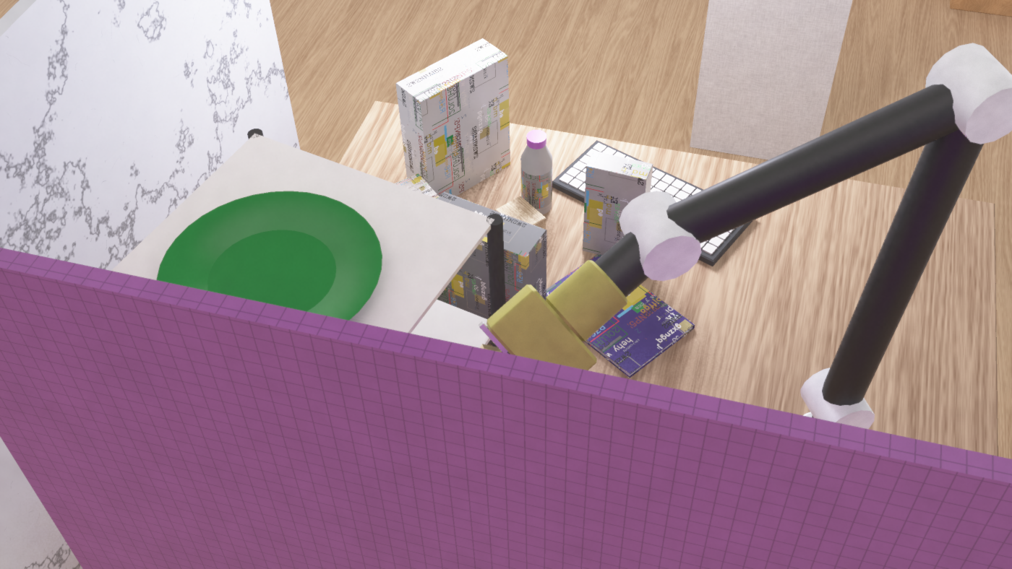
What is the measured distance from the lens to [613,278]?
1136 mm

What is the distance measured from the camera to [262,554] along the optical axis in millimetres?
1158

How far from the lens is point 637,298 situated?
5.332ft

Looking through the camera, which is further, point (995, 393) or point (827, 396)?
point (995, 393)

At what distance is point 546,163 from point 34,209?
0.724 metres

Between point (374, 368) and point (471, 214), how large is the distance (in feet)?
1.378

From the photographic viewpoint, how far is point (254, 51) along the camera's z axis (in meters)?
1.868

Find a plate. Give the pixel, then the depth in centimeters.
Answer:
[280, 253], 119.9 centimeters

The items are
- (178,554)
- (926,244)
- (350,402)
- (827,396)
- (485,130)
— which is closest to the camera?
(350,402)

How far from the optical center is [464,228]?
1.225 metres

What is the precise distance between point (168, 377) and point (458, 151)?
86.4 cm

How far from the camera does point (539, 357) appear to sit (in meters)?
1.134

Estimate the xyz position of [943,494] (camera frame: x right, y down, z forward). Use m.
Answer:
(0.303, 0.146, 0.769)

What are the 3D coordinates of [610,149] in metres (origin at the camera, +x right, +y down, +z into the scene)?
(0.173, -0.224, 1.839)

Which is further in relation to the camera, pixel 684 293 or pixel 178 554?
pixel 684 293

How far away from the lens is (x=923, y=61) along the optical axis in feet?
10.846

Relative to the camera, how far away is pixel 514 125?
1912 mm

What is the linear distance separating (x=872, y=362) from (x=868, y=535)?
1.592 feet
